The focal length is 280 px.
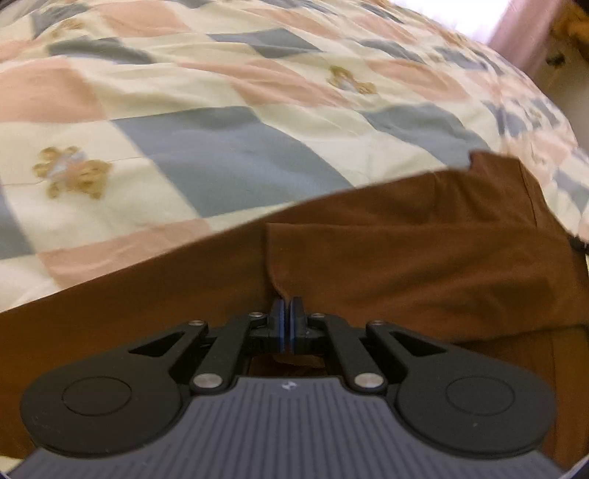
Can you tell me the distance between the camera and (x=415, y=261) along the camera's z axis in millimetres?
194

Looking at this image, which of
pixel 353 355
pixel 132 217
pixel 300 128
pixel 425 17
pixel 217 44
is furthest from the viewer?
pixel 425 17

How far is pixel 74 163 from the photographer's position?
17.1 cm

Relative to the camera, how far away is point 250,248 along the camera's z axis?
0.621 feet

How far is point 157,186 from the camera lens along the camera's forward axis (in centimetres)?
19.0

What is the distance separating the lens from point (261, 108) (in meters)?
0.262

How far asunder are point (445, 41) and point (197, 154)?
80.9 centimetres

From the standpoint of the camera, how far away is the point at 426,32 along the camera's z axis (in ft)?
1.824

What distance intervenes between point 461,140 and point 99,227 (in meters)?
0.423

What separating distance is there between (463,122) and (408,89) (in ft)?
0.321

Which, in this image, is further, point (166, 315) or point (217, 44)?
point (217, 44)

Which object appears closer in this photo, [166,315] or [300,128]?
[166,315]

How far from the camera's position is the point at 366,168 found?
0.863ft

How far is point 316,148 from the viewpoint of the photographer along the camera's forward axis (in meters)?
0.255

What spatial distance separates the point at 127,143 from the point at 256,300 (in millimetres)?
168

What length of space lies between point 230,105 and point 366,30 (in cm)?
45.8

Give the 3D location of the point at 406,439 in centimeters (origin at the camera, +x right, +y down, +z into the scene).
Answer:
(2.3, 4.0, 3.9)

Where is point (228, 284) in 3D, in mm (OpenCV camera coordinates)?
(-41, 33, 177)

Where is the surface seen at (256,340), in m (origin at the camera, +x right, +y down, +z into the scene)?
(-0.012, 0.039, 0.096)

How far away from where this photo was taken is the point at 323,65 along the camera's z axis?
13.54 inches

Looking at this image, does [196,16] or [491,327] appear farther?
[196,16]

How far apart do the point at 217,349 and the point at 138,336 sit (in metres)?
0.107

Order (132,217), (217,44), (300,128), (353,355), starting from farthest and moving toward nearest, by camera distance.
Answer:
(217,44), (300,128), (132,217), (353,355)
